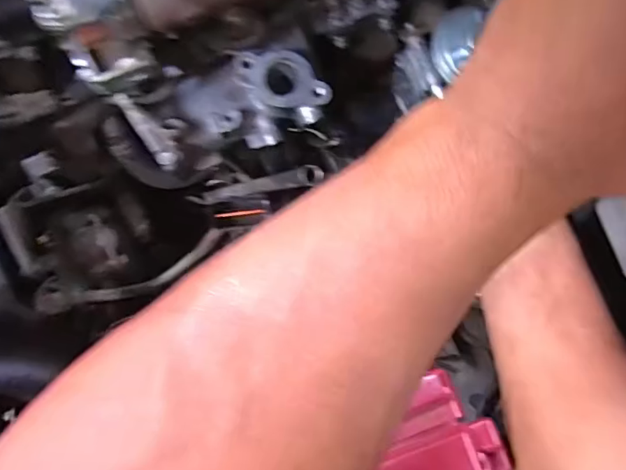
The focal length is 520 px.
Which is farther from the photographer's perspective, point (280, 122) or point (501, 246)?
point (280, 122)

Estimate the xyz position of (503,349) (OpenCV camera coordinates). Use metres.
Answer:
(0.116, 0.069, 0.310)

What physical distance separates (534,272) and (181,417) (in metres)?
0.242

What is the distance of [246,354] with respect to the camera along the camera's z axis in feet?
0.478

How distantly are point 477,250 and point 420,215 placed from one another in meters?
0.020

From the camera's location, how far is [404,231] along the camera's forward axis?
14.3cm

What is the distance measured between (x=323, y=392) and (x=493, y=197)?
0.235 ft

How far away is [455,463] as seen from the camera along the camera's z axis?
0.897ft

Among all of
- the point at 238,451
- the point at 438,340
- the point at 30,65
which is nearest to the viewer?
the point at 238,451

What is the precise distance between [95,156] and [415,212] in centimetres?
42.0

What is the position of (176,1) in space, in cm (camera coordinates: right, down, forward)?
(-7.8, -13.4, 29.6)

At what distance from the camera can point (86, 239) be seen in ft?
1.636

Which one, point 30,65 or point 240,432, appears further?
point 30,65

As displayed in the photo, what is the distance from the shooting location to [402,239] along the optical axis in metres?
0.143

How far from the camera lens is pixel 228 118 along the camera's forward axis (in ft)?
1.254

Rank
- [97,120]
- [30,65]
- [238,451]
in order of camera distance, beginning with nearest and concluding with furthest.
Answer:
[238,451] → [30,65] → [97,120]

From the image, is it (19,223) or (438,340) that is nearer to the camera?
(438,340)

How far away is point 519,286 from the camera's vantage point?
0.313m

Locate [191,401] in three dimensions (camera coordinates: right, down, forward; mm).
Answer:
(-32, 43, 142)

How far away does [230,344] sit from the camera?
0.483ft

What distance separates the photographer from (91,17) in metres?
0.244

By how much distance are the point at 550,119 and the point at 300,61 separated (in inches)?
10.94

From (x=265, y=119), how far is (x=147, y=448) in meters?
0.304
